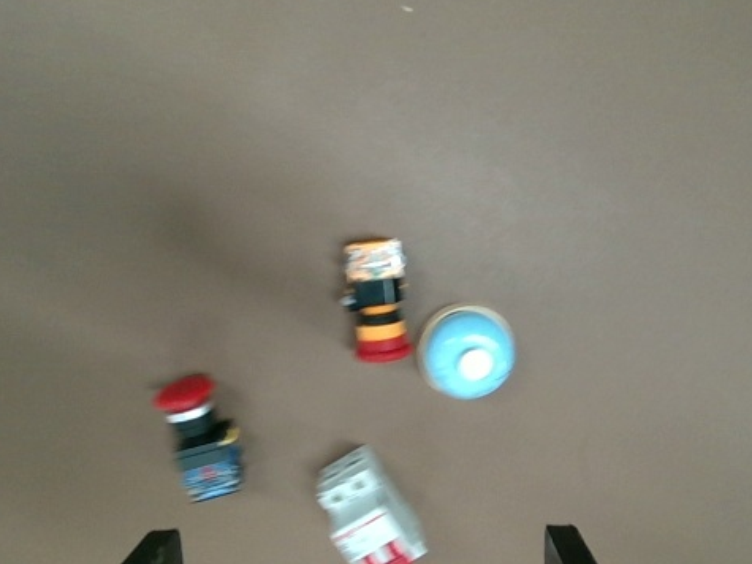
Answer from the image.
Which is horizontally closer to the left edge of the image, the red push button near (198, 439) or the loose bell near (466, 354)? the red push button
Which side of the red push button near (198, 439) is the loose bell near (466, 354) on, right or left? right
